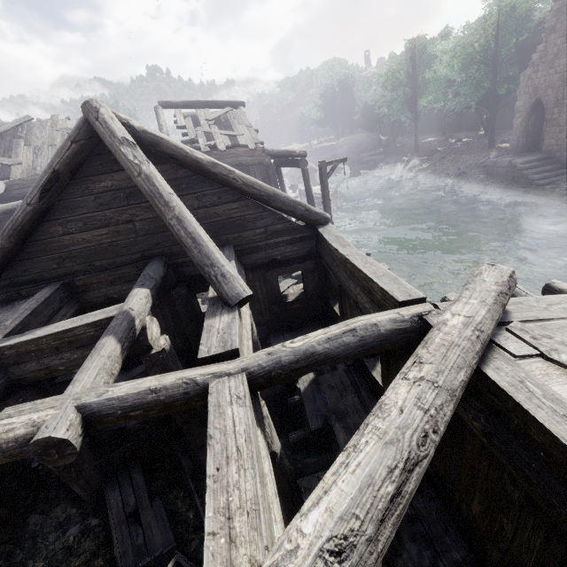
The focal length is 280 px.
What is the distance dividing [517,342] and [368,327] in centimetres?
139

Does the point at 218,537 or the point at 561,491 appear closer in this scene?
the point at 218,537

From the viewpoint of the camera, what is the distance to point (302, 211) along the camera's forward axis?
6.82 m

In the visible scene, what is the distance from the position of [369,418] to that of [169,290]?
631cm

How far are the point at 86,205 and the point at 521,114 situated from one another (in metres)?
31.2

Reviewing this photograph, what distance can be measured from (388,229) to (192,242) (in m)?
19.7

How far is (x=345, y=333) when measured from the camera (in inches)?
124

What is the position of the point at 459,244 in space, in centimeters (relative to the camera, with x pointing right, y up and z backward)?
(1065, 239, -1717)

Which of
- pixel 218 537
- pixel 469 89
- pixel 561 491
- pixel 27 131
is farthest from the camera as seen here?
pixel 469 89

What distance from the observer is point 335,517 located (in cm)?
145

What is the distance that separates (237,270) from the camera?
6.18m

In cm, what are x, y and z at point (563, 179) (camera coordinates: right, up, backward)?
(1956, 726, -1978)

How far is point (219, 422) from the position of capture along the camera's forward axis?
8.31 feet

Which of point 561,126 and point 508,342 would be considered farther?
point 561,126

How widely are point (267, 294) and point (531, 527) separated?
6.40m

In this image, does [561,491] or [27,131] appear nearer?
[561,491]

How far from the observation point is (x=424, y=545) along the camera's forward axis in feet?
12.6

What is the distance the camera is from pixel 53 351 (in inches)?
181

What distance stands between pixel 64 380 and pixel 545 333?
409 inches

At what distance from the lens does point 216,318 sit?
402 centimetres

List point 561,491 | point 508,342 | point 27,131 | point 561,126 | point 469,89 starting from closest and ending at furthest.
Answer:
point 561,491 → point 508,342 → point 27,131 → point 561,126 → point 469,89

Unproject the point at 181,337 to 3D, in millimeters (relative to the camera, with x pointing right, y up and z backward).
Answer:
(-2902, -1520, -8039)

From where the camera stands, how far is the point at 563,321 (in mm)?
3150
